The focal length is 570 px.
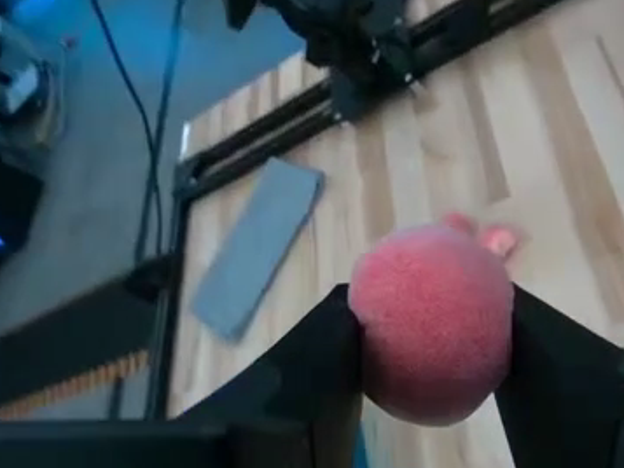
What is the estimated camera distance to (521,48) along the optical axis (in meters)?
0.605

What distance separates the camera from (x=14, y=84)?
4441 millimetres

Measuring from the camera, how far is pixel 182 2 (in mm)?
3595

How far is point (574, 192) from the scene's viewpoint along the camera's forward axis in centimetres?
49.7

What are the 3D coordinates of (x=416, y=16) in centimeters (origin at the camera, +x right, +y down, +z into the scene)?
(14.2, -29.3, 74.0)

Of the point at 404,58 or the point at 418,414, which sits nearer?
the point at 418,414

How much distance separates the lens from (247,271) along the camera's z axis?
73.9cm

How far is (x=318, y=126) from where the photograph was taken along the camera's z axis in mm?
770

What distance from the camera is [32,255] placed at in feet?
11.107

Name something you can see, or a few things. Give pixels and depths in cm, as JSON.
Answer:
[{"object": "pink round fruit", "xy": [430, 327], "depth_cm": 8.6}]

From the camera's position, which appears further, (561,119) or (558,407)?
(561,119)

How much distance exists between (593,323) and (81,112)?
3965 millimetres

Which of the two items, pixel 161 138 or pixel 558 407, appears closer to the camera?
pixel 558 407

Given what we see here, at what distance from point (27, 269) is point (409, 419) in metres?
3.636

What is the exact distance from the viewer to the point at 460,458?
473 mm

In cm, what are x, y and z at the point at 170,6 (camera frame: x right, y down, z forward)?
(-91.1, -148.4, 371.9)

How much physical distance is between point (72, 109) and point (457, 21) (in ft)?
12.644

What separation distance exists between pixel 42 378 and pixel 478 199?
8.704 feet
